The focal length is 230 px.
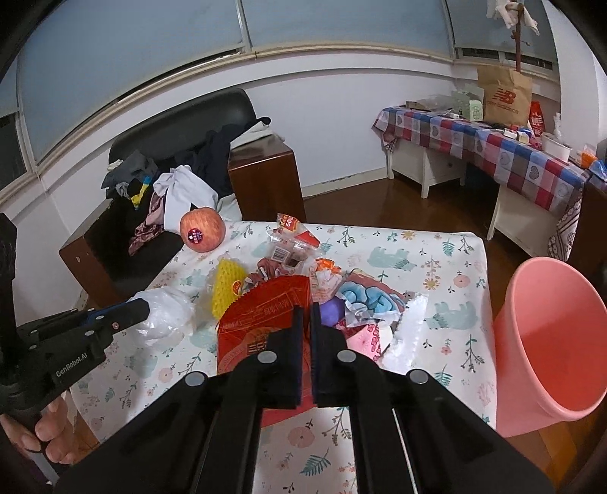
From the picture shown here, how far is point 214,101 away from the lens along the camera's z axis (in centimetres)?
89.6

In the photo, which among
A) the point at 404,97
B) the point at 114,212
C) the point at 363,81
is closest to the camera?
the point at 114,212

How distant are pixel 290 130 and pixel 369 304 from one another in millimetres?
1319

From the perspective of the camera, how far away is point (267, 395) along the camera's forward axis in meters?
0.066

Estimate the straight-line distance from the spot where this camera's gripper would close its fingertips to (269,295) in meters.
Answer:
0.026

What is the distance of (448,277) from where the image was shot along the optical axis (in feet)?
0.848

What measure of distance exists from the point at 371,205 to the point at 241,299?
1.330 meters

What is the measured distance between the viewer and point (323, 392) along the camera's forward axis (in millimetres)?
67

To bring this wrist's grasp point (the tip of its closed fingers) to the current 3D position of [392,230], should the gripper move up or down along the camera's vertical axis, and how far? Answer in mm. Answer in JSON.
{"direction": "up", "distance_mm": 66}

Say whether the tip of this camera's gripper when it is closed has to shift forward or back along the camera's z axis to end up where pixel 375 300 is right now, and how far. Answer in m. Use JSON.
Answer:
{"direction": "forward", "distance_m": 0.052}

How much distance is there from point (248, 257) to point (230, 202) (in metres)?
0.485

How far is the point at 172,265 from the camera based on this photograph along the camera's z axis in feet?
1.237

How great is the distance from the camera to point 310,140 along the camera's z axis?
1.326 metres

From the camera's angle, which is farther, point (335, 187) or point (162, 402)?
point (335, 187)

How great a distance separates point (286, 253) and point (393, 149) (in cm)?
149.1

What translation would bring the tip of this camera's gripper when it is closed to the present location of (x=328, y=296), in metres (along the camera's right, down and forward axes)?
(0.023, 0.011, 0.108)

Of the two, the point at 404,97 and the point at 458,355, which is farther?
the point at 404,97

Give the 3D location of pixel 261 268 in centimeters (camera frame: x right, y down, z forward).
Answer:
(-5.6, 2.3, 29.8)

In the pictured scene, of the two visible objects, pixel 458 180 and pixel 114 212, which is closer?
pixel 114 212

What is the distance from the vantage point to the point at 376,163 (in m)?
1.553

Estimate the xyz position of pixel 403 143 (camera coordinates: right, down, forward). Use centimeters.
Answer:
(63.6, -69.1, 130.6)

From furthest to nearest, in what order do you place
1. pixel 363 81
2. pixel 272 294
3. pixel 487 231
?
pixel 363 81 > pixel 487 231 > pixel 272 294

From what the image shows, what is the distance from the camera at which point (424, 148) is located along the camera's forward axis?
1.136 m

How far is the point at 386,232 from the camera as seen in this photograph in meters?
0.330

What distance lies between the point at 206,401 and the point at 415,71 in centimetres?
191.3

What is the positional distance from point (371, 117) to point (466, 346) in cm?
153.3

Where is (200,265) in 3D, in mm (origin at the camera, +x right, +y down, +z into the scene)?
(-176, 25, 370)
